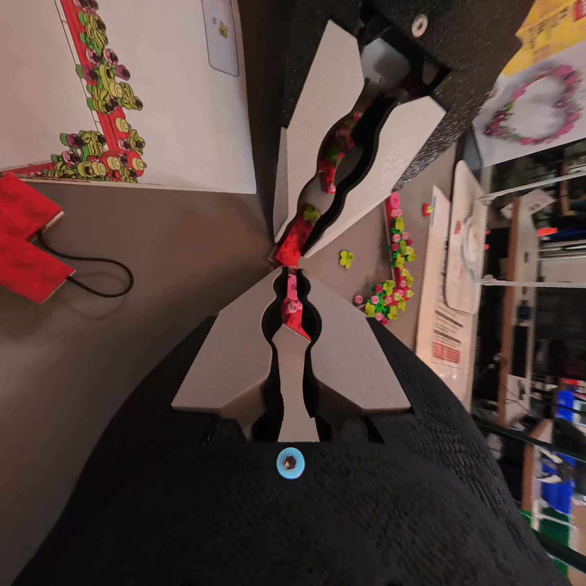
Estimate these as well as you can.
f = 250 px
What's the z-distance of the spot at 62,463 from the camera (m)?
I'd estimate 0.101 metres.
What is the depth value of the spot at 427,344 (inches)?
Close to 12.7 inches.
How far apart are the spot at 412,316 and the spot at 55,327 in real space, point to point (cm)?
About 31.3 centimetres apart.
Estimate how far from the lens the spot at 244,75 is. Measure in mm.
Its depth is about 144 millimetres.
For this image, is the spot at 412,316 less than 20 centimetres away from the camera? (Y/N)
N.
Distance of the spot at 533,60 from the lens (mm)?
I'd estimate 320 millimetres.
